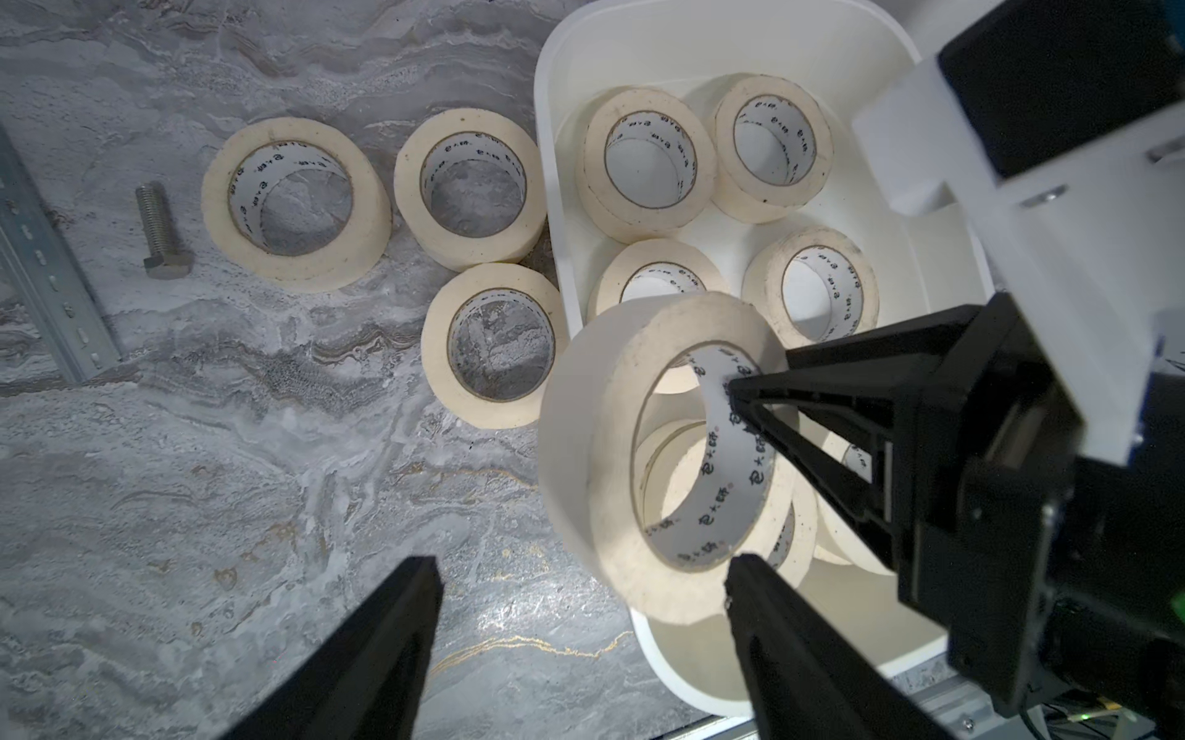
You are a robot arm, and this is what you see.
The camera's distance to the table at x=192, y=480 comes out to 29.4 cm.
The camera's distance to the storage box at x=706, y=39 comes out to 34.2 cm.
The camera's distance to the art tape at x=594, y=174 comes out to 32.9 cm.
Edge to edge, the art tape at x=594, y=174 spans 11.4 cm.
